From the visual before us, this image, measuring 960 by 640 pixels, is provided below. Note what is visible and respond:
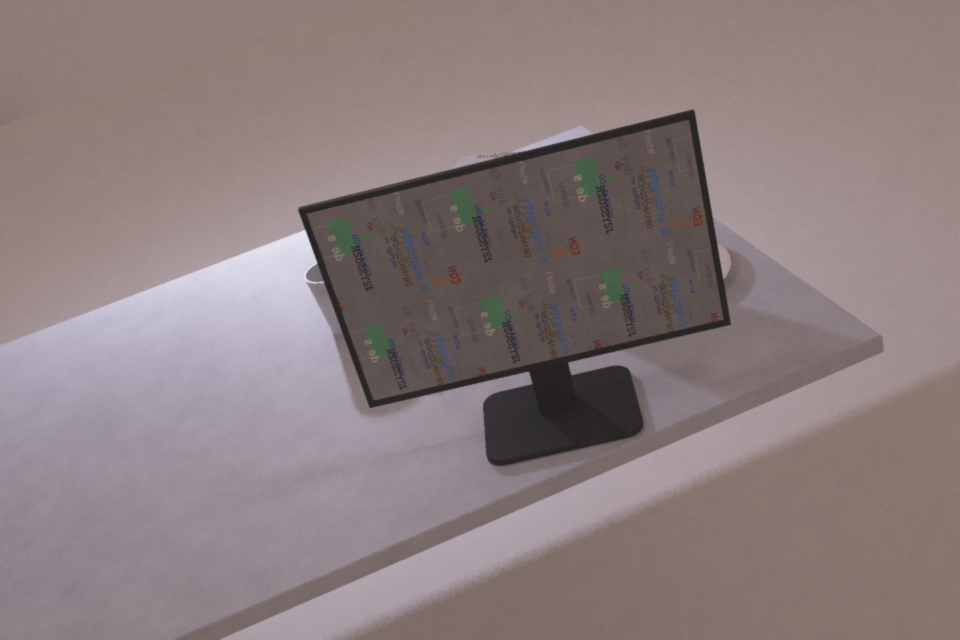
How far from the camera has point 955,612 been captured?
204.8 cm

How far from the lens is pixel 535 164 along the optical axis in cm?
152.3

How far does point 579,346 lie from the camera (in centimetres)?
166.0

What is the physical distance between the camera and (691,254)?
1595mm

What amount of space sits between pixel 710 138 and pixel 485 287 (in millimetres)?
2441

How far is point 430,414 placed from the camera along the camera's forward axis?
1.810 metres

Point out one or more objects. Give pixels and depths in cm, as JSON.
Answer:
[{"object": "monitor", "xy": [528, 279], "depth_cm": 160.5}]

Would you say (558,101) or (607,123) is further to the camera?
(558,101)

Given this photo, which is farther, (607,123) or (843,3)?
(843,3)

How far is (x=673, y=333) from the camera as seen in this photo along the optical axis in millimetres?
1656

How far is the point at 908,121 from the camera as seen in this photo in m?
3.634

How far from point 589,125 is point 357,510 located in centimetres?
277.3

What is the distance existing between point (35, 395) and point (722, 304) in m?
1.251

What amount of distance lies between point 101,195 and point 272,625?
285.2 cm

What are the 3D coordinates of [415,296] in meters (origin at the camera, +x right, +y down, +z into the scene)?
(-0.085, -0.031, 1.612)

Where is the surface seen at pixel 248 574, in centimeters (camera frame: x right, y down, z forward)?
(-30.4, 33.4, 159.8)

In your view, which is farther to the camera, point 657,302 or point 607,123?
point 607,123

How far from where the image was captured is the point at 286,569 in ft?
5.208
